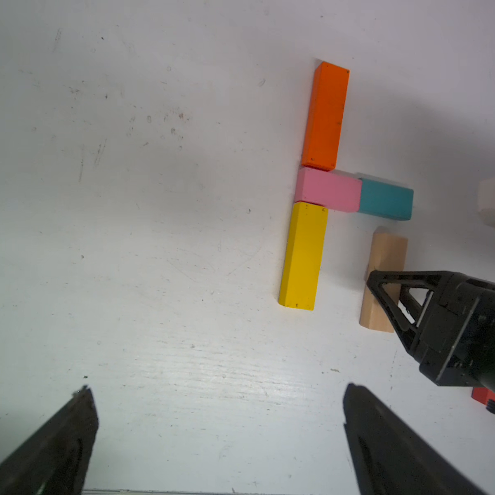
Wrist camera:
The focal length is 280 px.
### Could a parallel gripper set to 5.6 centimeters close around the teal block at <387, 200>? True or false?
True.

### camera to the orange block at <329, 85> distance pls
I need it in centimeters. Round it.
25 centimeters.

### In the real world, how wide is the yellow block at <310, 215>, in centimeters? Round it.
3 centimeters.

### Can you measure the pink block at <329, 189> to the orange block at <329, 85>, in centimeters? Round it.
9 centimeters.

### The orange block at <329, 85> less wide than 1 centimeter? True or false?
False.

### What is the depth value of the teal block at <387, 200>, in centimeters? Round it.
26 centimeters.

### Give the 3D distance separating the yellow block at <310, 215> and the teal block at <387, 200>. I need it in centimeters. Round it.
8 centimeters.

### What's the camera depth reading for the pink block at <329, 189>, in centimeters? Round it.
25 centimeters.

